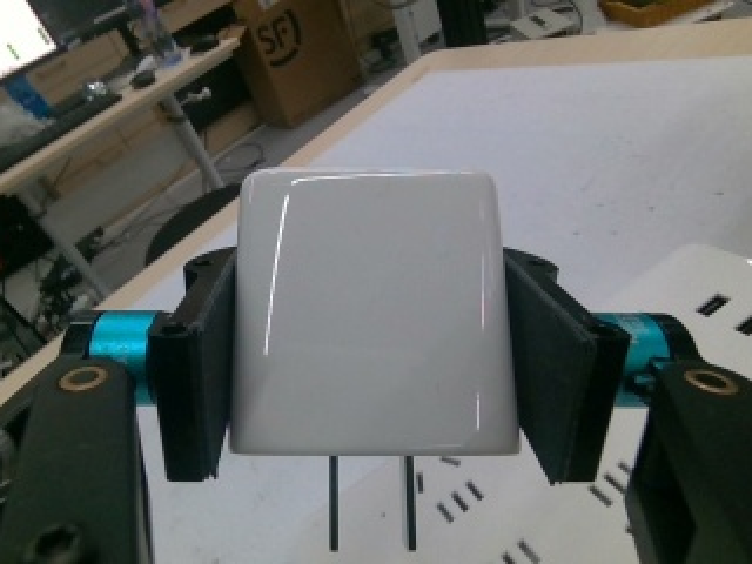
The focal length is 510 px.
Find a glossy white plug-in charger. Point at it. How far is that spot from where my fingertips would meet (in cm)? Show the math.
Where the fingertips would meet: at (363, 315), depth ≈ 11.4 cm
Glossy white plug-in charger: at (372, 365), depth ≈ 8.7 cm
Forward = object depth − fingertip depth = 8.7 − 11.4 = -2.7 cm
Right of the fingertips ≈ -0.1 cm
Down from the fingertips ≈ 0.7 cm
Distance = √(forward² + right² + down²) = √((-2.7)² + (-0.1)² + 0.7²) = 2.8 cm
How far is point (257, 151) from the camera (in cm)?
250.5
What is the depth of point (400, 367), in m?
0.087
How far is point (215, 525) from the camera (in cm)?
23.9
